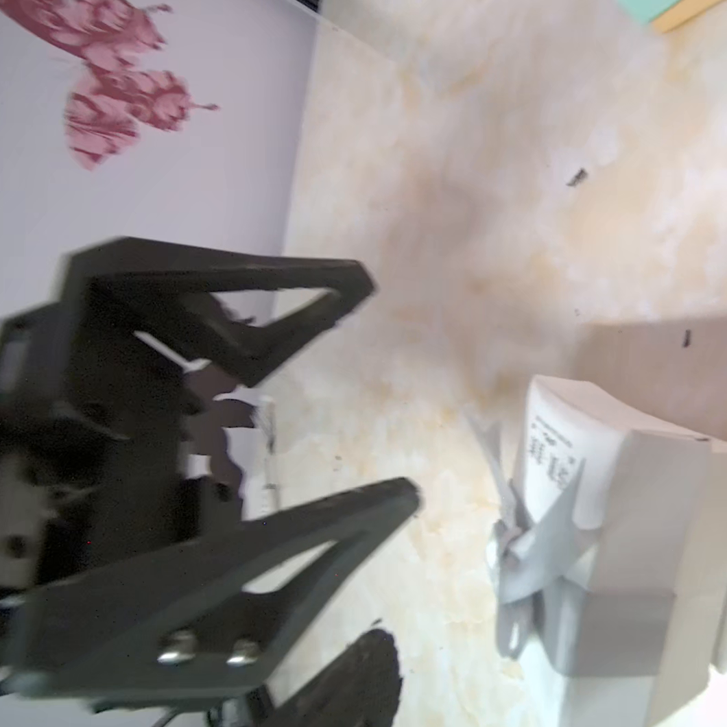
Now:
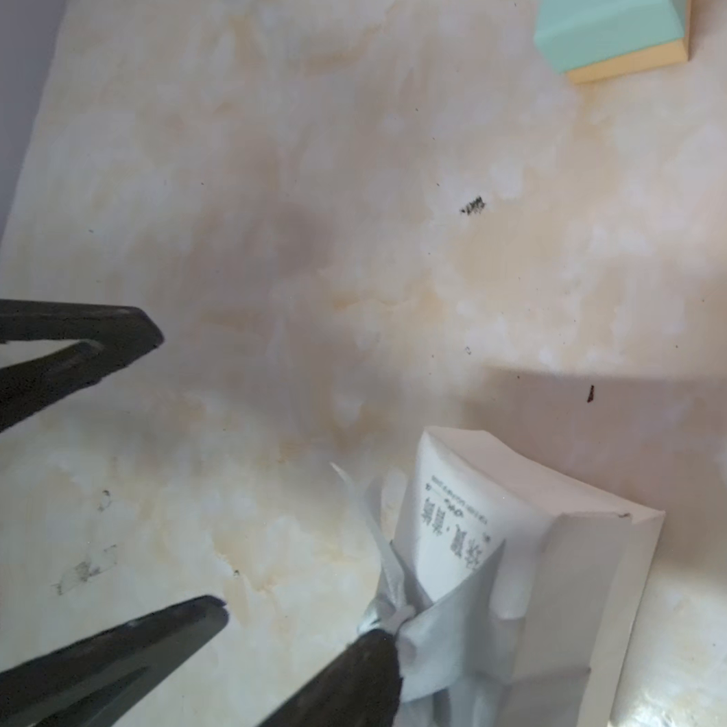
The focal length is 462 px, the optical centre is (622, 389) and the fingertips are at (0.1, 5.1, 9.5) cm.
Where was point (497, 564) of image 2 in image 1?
[579, 481]
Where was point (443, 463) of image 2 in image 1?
[543, 402]
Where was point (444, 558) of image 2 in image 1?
[543, 484]
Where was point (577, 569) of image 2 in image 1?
[652, 488]
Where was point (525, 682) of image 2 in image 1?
[606, 594]
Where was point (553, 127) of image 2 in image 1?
[644, 83]
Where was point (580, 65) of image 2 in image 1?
[663, 10]
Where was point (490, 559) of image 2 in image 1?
[574, 478]
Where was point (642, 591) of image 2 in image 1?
out of view
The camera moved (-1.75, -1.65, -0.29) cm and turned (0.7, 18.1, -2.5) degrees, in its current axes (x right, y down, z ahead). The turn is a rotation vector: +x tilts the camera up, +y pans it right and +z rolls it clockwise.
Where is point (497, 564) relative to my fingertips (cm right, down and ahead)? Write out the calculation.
In image 1: (579, 481)
Lens distortion: small
With the camera's turn undone = (579, 481) rotated by (-0.7, -18.1, 2.5) degrees = (417, 490)
Parallax in x = 417 - 497 = -80 px
Pixels from centre = 417 - 622 = -205 px
Depth = (focal length × move right - pixels from centre × move ahead) / parallax = (462 × (-1.75) - (-205) × (-0.29)) / (-80) = (-808.5 - 59.45) / (-80) = -867.95 / (-80) = 10.8 cm
Right of the camera ≈ -2.9 cm
Down from the camera ≈ 3.8 cm
From the fingertips = (right, down, depth) - fingertips = (-2.9, 3.8, 10.8) - (0.1, 5.1, 9.5) = (-3.0, -1.3, 1.3) cm
Between the fingers? no
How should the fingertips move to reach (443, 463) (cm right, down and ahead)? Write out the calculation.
In image 1: (543, 402)
Lens distortion: small
With the camera's turn undone = (543, 402) rotated by (-0.7, -18.1, 2.5) degrees = (378, 402)
Parallax in x = 378 - 443 = -65 px
Pixels from centre = 378 - 622 = -244 px
Depth = (focal length × move right - pixels from centre × move ahead) / parallax = (462 × (-1.75) - (-244) × (-0.29)) / (-65) = (-808.5 - 70.76) / (-65) = -879.26 / (-65) = 13.5 cm
Right of the camera ≈ -5.2 cm
Down from the camera ≈ 2.0 cm
From the fingertips = (right, down, depth) - fingertips = (-5.2, 2.0, 13.5) - (0.1, 5.1, 9.5) = (-5.3, -3.1, 4.0) cm
Between the fingers? no
